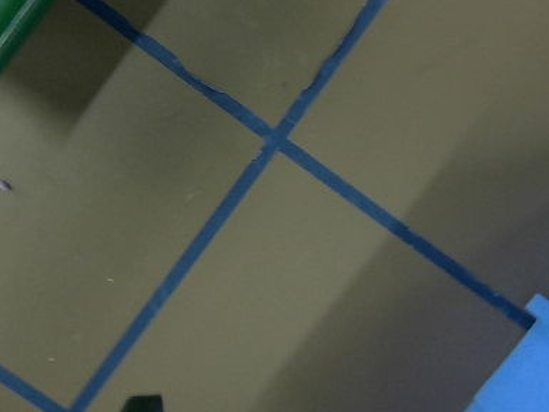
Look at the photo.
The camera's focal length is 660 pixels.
what depth is the point at <459, 250> at
Answer:
Its depth is about 45.1 centimetres.
Less than 29 centimetres between the lens and the point at <56, 314>? Reply YES or NO.
Answer:
NO
The point at <505, 381> is less than 30 centimetres from camera, true? Reply YES or NO.
Answer:
NO
What's the z-distance of the point at <427, 116> from the camera?
Answer:
Approximately 43.8 centimetres.
